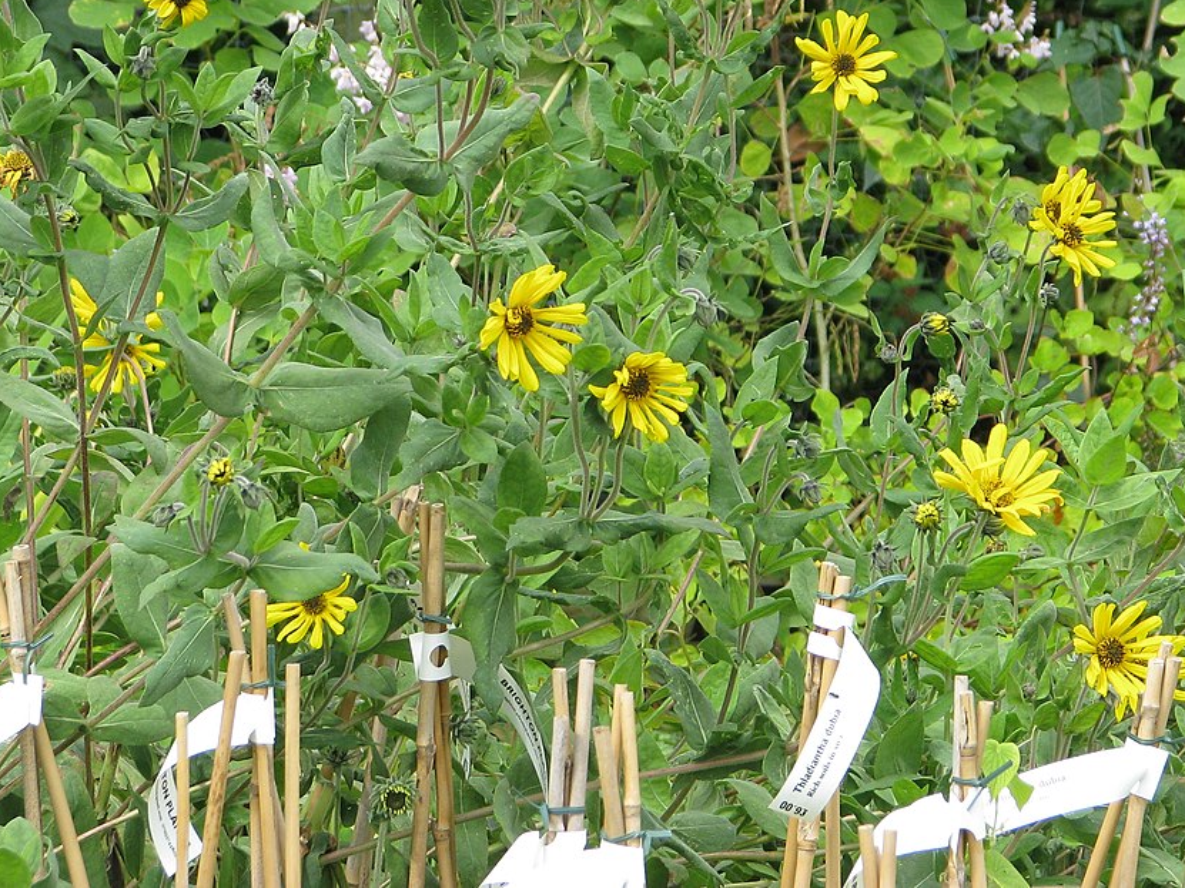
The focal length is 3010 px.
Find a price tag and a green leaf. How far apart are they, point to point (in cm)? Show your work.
Price tag: pixel (832, 731), depth ≈ 151.0 cm
Green leaf: pixel (328, 394), depth ≈ 152.5 cm
Offset across the image ≈ 30.4 cm
Depth offset = 152.5 − 151.0 = 1.5 cm
Distance = √(offset across the image² + depth offset²) = √(30.4² + 1.5²) = 30.4 cm
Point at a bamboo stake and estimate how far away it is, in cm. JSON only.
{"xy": [582, 744], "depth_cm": 145.2}
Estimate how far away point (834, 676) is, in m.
1.541
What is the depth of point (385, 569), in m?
1.636
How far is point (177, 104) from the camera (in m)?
1.551
